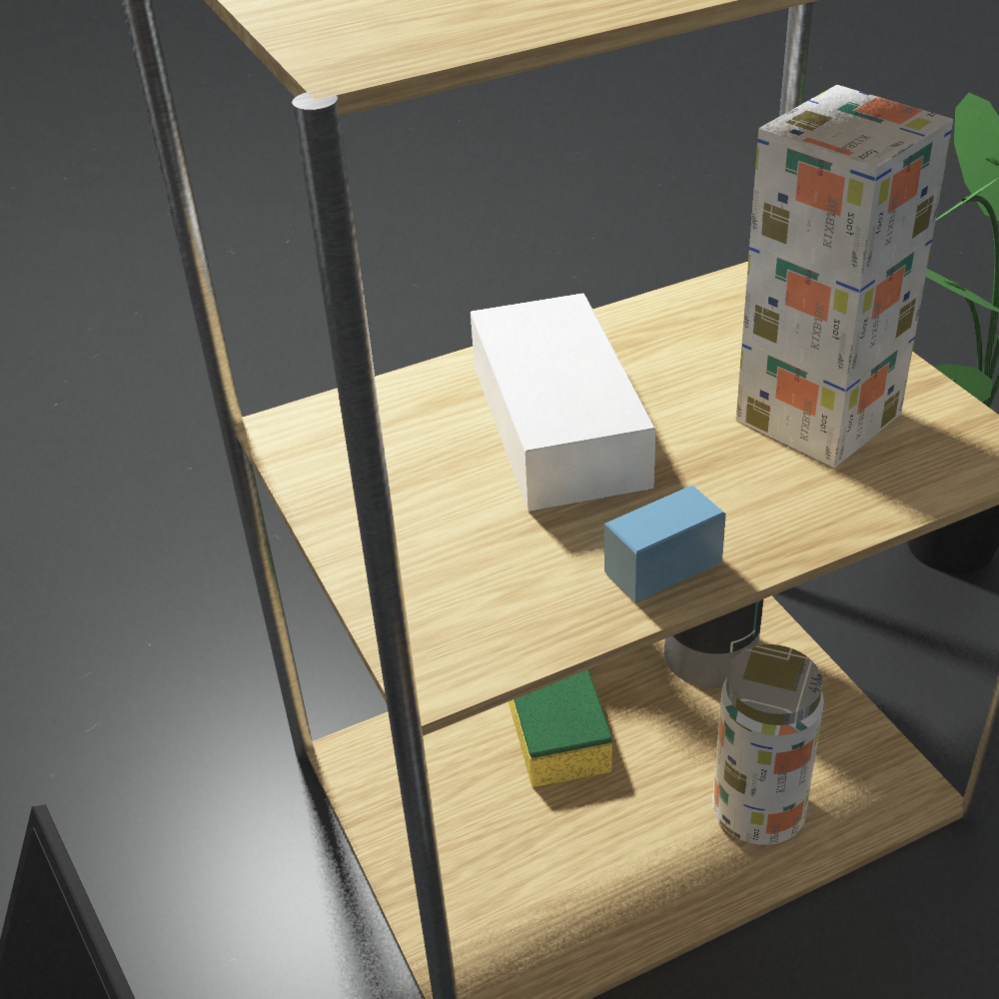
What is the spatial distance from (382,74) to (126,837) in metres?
0.715

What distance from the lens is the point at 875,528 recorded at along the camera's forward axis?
0.733 m

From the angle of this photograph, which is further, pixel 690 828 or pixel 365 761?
pixel 365 761

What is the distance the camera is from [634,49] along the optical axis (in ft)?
6.941

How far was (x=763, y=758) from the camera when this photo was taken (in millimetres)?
886

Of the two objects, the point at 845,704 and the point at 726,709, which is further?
the point at 845,704

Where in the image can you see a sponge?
(562,731)

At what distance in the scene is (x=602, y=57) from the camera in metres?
2.097

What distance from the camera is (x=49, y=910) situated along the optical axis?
0.745m

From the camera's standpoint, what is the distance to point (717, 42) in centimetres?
212.0

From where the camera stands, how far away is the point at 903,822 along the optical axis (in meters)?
0.960

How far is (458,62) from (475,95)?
1.622 metres

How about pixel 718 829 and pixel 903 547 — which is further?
pixel 903 547

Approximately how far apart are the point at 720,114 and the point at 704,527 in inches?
53.69

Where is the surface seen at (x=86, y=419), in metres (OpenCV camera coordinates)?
(-0.439, -0.085, 1.411)

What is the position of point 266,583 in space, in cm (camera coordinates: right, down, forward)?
(-16.2, 5.9, 92.2)

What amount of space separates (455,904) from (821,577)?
1.479 ft

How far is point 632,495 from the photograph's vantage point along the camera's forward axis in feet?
2.512
